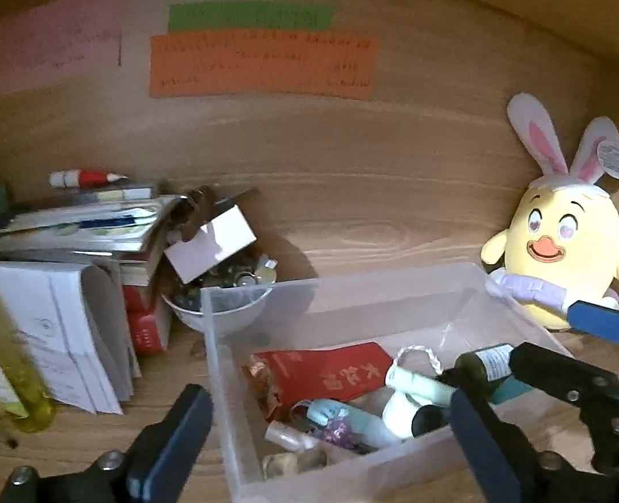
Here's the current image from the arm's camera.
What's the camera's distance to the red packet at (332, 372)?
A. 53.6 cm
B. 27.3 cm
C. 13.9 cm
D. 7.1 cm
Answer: B
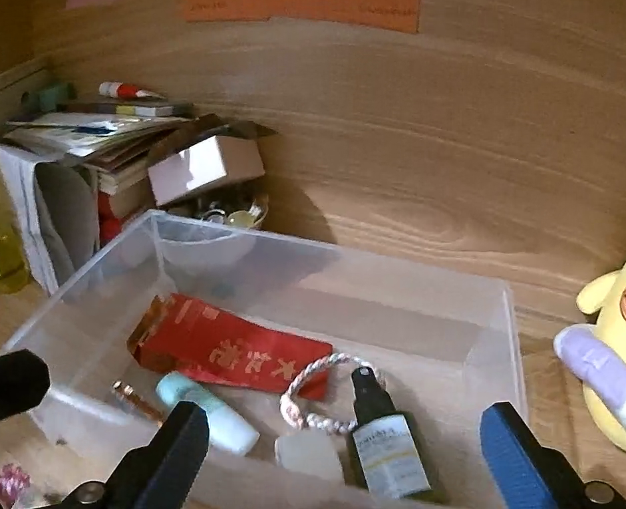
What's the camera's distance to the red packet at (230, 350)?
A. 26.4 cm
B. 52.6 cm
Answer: A
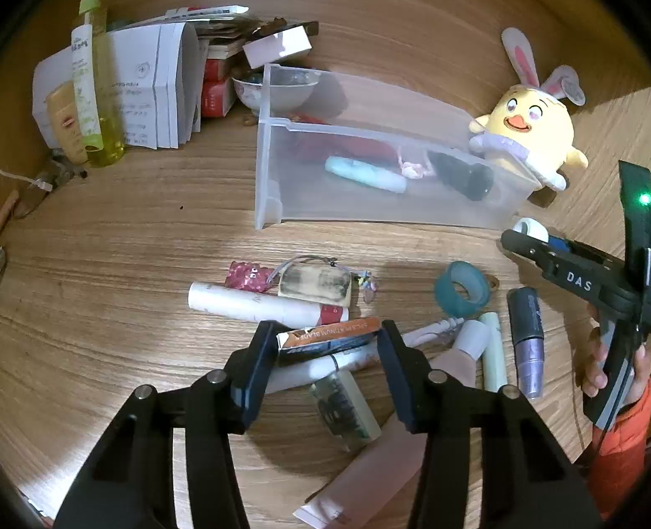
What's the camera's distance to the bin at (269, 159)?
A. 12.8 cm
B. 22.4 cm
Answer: A
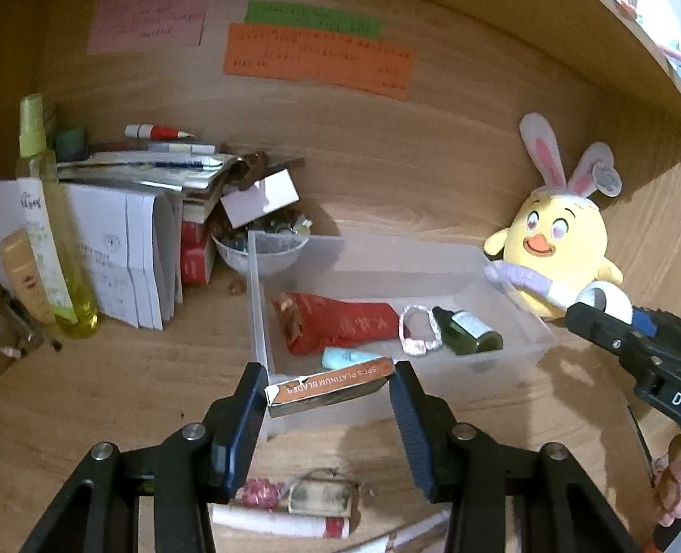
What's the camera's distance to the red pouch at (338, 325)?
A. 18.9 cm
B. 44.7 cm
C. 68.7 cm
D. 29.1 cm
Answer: D
